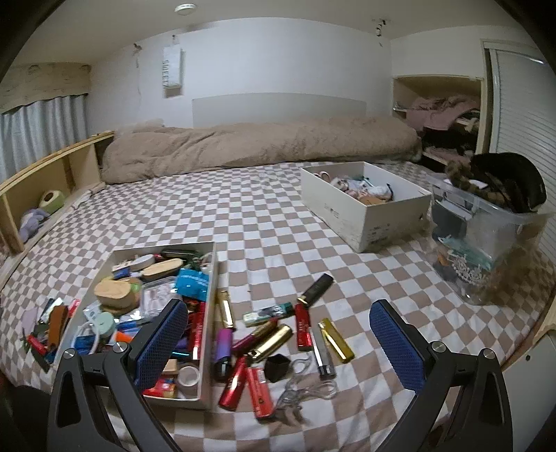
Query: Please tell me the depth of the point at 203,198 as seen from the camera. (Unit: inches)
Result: 28.4 in.
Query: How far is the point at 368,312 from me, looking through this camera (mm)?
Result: Maybe 314 mm.
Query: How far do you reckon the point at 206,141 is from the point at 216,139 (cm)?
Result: It comes to 5.8 cm.
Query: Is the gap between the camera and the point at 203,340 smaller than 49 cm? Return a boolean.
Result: True
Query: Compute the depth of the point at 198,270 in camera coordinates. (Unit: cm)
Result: It's about 37.1 cm away.
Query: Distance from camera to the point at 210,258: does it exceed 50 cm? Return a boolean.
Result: False
